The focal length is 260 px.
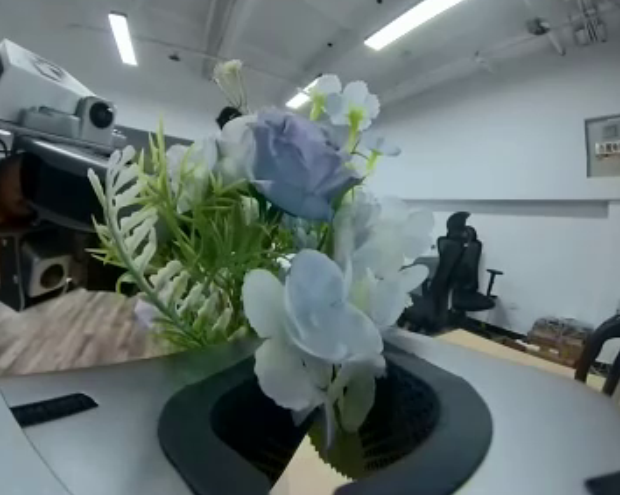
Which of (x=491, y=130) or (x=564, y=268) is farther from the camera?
(x=491, y=130)

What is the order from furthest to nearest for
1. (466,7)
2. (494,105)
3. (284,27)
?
1. (284,27)
2. (494,105)
3. (466,7)

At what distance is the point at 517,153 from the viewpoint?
2082 mm

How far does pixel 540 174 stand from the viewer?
190.3cm

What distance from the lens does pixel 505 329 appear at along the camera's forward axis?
7.552 feet

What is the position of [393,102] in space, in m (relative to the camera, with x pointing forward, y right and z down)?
(3.664, 1.303, -2.277)

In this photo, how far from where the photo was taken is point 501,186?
89.63 inches

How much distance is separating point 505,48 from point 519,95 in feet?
1.69

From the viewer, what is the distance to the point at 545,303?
1.94m

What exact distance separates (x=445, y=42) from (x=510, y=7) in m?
0.87

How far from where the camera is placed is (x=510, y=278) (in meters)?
2.27

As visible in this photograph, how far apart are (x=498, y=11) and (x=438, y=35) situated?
72.7 centimetres

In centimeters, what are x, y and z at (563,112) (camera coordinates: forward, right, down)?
(161.2, 231.8, -115.6)

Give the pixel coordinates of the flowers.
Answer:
(288,259)

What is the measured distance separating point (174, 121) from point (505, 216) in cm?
526.7

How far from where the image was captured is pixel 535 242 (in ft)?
6.69

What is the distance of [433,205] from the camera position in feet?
10.21

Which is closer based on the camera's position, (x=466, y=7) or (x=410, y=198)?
(x=466, y=7)
